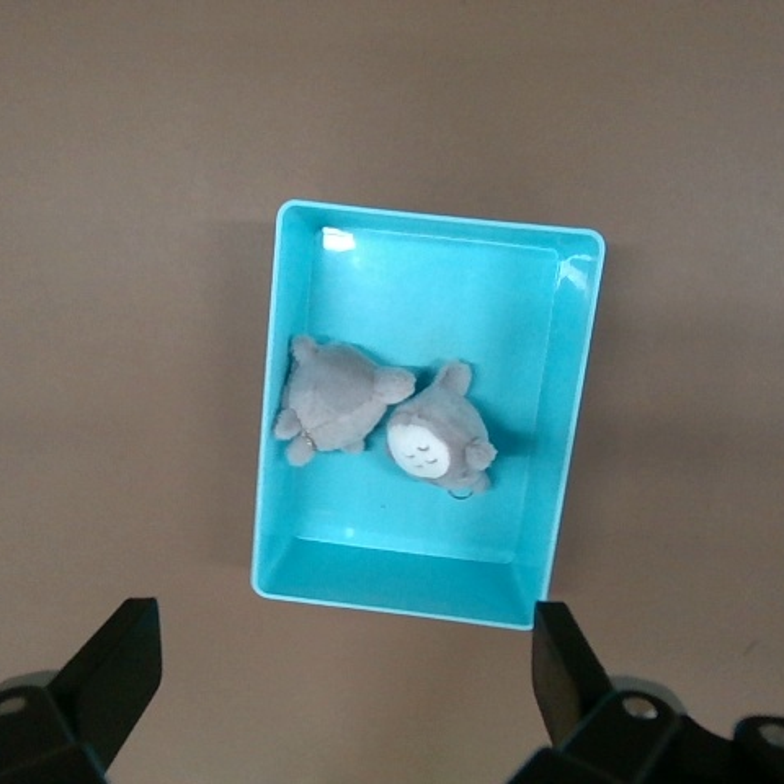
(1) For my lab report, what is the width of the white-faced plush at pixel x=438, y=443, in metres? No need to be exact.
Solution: 0.08 metres, roughly.
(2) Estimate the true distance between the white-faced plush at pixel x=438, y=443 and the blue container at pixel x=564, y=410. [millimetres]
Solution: My estimate is 104 millimetres.
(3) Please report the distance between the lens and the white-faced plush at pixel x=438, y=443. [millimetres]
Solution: 518 millimetres.
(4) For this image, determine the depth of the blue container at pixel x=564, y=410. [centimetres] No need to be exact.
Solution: Somewhere near 50 centimetres.
